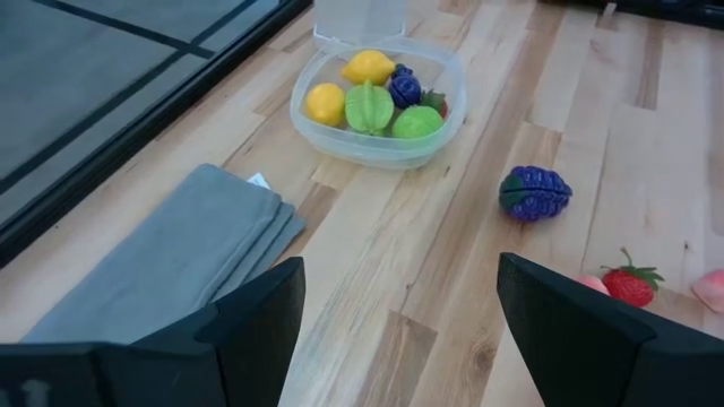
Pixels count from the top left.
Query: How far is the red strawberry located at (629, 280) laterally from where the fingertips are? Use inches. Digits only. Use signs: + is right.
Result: 7.3
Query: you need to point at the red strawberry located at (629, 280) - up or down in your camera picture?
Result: down
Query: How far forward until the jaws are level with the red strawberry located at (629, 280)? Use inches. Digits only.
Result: 5.4
